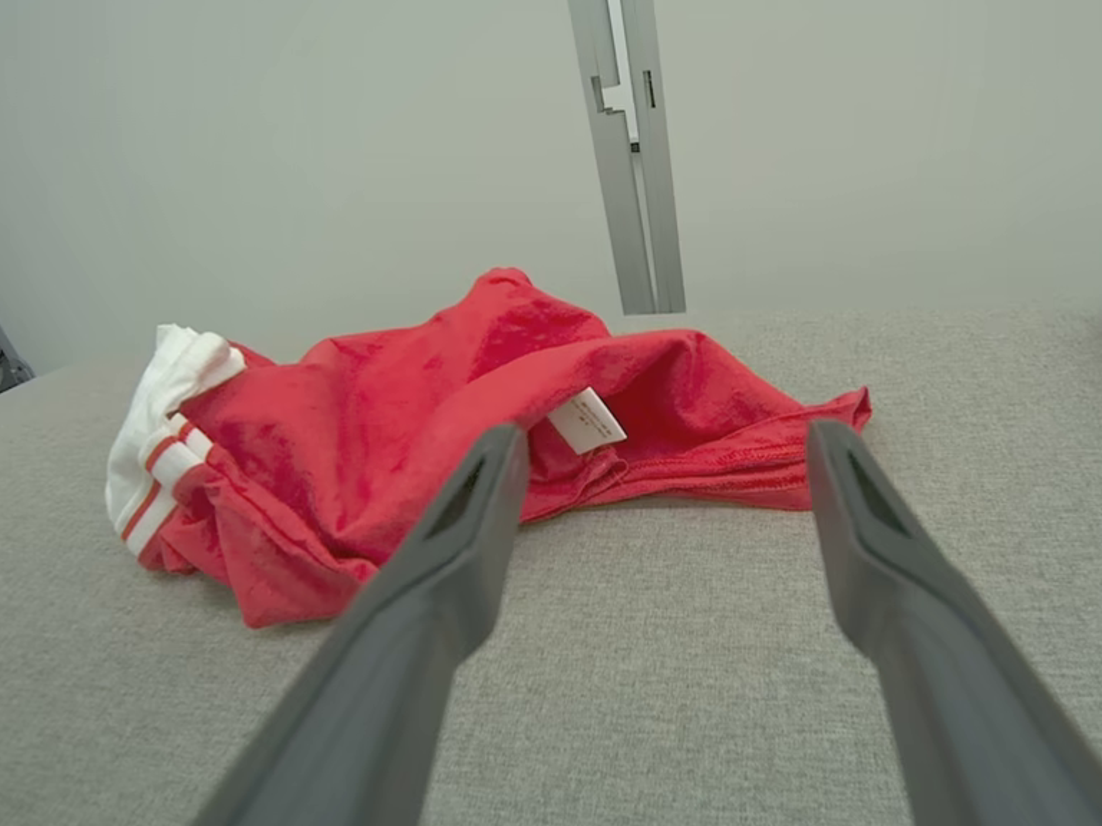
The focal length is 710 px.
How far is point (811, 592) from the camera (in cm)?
25.2
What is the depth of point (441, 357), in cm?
33.4
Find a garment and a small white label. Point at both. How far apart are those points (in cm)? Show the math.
Garment: at (279, 459), depth: about 26.9 cm
Small white label: at (586, 423), depth: about 28.9 cm
Gap in the image plane: about 11.6 cm
Depth gap = 28.9 - 26.9 = 2.0 cm
Total distance = sqrt(gap in the image plane^2 + depth gap^2) = sqrt(11.6^2 + 2.0^2) = 11.8 cm
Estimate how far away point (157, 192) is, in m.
0.876
